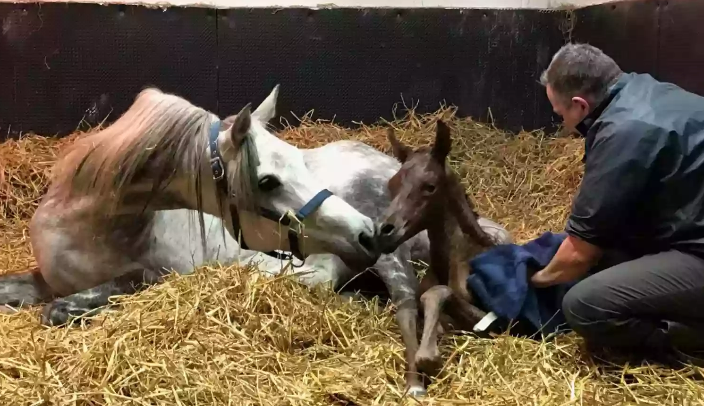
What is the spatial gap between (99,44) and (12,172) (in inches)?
38.6

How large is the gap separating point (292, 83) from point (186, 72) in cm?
70

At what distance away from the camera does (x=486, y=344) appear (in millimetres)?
2405

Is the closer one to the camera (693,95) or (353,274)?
(693,95)

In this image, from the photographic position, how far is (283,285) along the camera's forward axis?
8.15 ft

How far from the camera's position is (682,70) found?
3823 mm

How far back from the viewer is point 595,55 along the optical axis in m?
2.32

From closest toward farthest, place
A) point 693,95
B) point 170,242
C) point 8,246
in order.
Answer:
point 693,95
point 170,242
point 8,246

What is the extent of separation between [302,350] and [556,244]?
1108 mm

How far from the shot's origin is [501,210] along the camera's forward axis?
4.05 meters

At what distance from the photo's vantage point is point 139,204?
2.57 m

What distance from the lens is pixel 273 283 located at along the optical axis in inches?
97.0

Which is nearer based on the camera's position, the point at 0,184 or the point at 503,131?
the point at 0,184

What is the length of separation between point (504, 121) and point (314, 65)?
57.2 inches

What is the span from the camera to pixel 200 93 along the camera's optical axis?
174 inches

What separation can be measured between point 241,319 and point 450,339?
76cm

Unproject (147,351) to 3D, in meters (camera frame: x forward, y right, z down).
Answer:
(2.05, -0.63, 0.46)

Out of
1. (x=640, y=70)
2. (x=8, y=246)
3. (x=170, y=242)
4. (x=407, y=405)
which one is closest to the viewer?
(x=407, y=405)

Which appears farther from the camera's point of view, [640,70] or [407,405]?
[640,70]

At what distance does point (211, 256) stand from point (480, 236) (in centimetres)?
118

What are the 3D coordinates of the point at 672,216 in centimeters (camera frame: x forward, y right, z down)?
(220, 103, 4)

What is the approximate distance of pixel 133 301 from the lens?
7.83 feet

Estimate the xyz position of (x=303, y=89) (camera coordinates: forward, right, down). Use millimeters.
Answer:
(4572, -329, -777)
